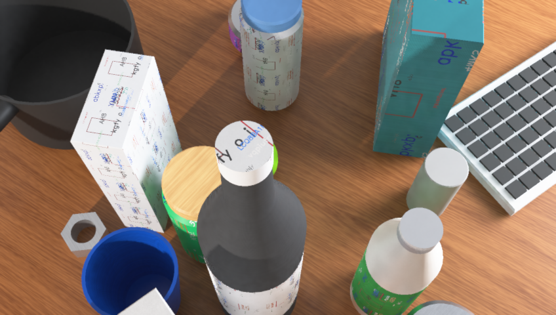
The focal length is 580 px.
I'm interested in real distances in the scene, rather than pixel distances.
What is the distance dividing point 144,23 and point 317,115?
246mm

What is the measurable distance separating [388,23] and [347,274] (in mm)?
287

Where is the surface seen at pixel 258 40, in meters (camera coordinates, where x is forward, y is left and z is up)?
(0.548, 0.019, 0.110)

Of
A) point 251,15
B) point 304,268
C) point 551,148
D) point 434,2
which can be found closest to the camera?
point 434,2

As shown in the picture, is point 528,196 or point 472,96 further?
point 472,96

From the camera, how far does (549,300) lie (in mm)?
565

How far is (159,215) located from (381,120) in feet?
0.786

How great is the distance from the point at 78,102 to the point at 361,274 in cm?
31.3

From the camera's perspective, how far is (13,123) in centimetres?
61.5

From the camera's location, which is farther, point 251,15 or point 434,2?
point 251,15

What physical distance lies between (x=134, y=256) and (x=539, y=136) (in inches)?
17.37

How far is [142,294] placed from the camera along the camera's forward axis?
56.2cm

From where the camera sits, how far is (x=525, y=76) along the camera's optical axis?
0.664 meters

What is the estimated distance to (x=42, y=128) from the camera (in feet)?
1.949

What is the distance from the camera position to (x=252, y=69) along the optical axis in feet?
1.956

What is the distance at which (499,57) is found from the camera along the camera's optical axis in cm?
69.7

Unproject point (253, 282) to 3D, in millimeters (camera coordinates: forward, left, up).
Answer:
(393, 17, -84)

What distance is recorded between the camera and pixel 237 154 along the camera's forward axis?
0.297 m

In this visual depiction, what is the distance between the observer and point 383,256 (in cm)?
43.7

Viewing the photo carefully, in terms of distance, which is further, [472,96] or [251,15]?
[472,96]

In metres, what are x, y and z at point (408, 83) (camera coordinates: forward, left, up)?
(0.519, -0.116, 0.066)

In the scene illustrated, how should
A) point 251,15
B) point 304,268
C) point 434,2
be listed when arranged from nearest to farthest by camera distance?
point 434,2 < point 251,15 < point 304,268

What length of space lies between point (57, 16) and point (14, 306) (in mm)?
330
